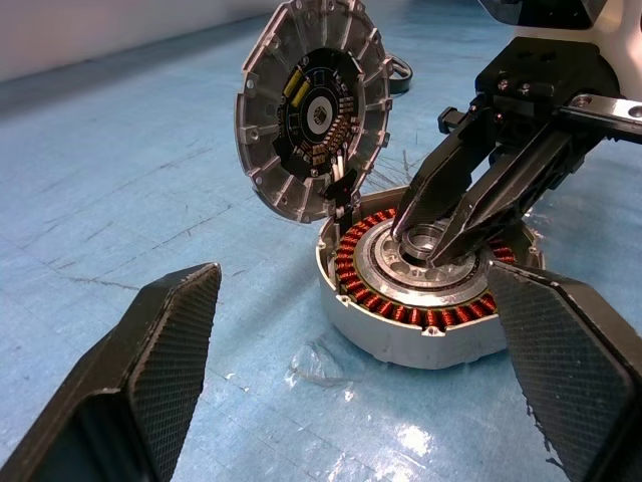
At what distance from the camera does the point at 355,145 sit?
0.620 ft

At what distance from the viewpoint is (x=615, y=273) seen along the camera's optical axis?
0.634 feet

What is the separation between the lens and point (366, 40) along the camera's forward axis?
0.168 meters

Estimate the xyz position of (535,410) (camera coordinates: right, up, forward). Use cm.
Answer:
(4.7, -3.6, 8.5)

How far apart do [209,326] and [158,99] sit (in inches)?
16.23

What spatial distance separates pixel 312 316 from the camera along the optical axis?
0.606ft

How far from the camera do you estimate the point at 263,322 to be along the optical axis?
0.184 m

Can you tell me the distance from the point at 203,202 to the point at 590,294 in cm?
23.6

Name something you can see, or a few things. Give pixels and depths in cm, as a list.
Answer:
- motor housing (426, 286): 15.7 cm

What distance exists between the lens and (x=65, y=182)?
0.300 meters

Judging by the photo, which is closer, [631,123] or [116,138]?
[631,123]

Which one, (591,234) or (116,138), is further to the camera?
(116,138)

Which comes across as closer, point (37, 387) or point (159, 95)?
point (37, 387)

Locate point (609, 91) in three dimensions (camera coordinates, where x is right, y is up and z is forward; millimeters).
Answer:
(113, 60, 151)

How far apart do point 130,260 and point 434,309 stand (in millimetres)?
169

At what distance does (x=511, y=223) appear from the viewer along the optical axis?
0.157 meters

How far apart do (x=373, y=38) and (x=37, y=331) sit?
0.208 meters

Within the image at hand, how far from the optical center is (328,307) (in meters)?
0.167
